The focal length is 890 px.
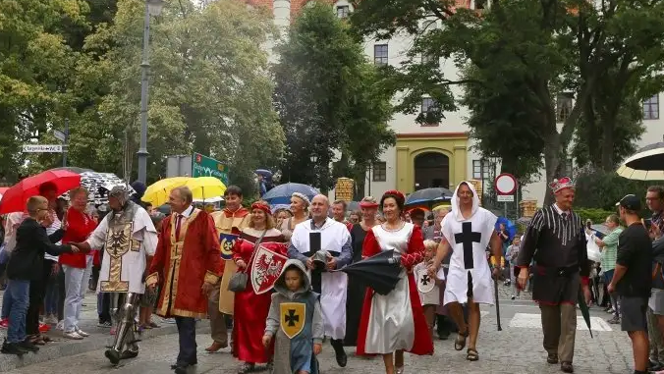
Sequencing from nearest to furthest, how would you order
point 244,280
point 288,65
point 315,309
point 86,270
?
point 315,309, point 244,280, point 86,270, point 288,65

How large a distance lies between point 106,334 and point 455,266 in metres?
4.66

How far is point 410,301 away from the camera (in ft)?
27.8

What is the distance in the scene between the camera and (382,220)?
10.4 m

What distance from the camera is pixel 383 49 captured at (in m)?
69.6

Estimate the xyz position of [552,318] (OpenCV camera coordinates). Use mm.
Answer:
(2330, 1391, 9332)

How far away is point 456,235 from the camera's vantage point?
1011 centimetres

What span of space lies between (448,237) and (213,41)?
2949 cm

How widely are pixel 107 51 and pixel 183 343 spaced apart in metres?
35.0

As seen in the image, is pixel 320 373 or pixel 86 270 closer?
pixel 320 373

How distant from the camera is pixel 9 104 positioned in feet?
112

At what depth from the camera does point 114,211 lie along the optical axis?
9.70 m

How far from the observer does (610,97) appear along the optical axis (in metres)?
34.6

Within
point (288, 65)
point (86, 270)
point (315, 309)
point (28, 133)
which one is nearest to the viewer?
point (315, 309)

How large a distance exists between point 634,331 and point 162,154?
101 feet

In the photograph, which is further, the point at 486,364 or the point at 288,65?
the point at 288,65

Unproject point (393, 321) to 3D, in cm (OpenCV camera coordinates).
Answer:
(57, 125, 826)

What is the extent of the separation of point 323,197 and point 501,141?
33.5 meters

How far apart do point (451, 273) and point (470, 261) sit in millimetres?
252

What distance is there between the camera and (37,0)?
3582 centimetres

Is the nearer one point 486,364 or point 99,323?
point 486,364

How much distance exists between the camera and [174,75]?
37344 mm

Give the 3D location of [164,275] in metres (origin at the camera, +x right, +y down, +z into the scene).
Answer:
(-1.68, 0.89, 8.95)
